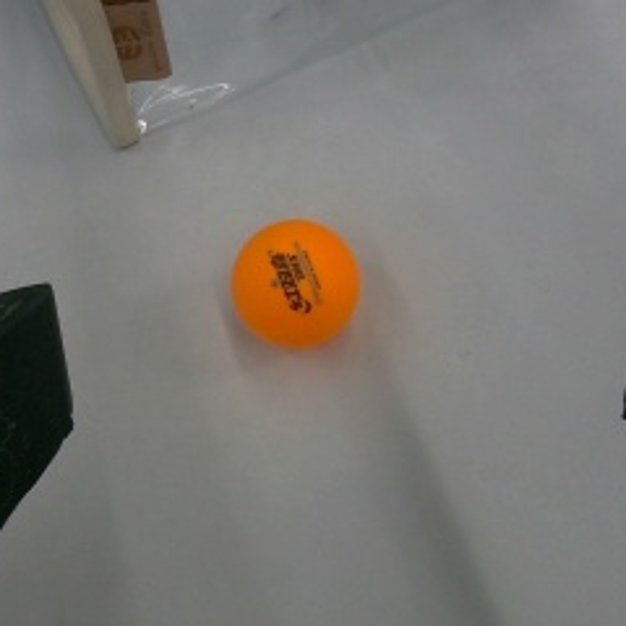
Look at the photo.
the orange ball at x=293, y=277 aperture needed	3.7 cm
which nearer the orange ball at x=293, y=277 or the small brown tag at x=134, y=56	The orange ball
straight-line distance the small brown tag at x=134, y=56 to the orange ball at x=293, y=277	10.4 cm
